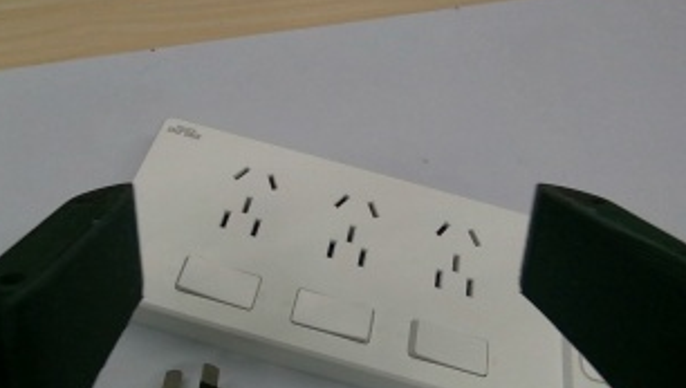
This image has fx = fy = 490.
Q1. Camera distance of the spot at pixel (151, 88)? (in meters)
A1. 0.255

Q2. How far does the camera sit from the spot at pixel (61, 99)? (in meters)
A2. 0.240

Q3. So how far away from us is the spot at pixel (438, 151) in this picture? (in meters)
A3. 0.266

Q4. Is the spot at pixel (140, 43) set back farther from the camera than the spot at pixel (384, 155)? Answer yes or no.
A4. Yes

